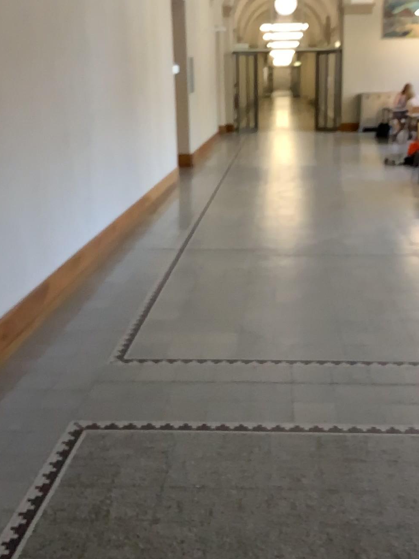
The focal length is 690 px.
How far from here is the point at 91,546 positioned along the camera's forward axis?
2349 millimetres

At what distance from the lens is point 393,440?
2887mm

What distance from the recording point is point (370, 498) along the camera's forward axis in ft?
8.26

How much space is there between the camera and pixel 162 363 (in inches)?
147

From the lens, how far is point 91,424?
3.12 m

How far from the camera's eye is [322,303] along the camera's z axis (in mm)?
4579

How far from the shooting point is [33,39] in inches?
168

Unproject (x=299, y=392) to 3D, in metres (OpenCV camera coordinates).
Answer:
(0.44, 0.54, 3.35)

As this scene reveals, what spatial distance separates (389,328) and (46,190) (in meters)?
2.36

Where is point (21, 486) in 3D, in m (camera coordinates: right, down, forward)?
(-0.70, 0.77, 2.69)

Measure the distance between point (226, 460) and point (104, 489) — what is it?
484 mm

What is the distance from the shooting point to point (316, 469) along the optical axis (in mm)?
2711

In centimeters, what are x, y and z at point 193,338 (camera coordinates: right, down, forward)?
(-9, 34, 407)

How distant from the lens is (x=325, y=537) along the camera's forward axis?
2.33 metres
